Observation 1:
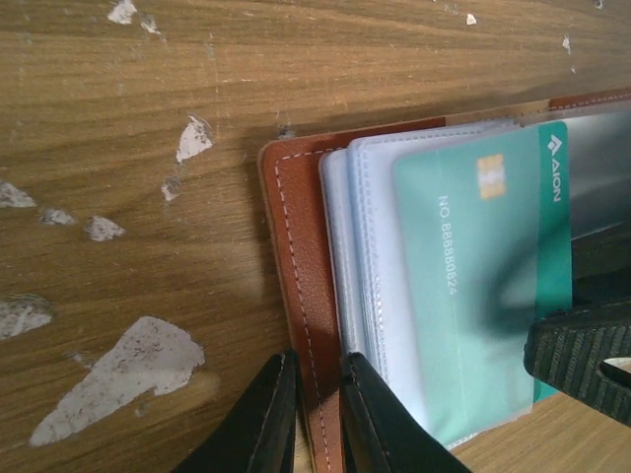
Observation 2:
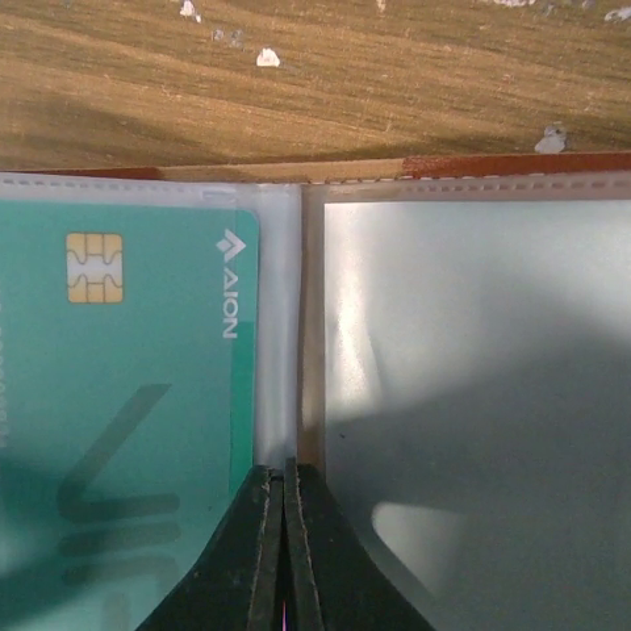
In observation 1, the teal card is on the right.
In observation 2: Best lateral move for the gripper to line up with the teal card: left.
